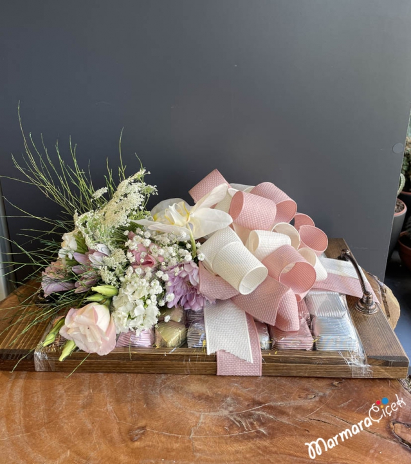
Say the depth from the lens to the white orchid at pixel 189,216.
32.1 in

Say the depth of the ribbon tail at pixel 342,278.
34.4 in

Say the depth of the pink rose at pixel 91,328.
29.0 in

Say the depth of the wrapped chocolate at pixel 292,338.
30.5 in

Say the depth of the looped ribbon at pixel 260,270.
30.9 in

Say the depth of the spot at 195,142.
39.2 in

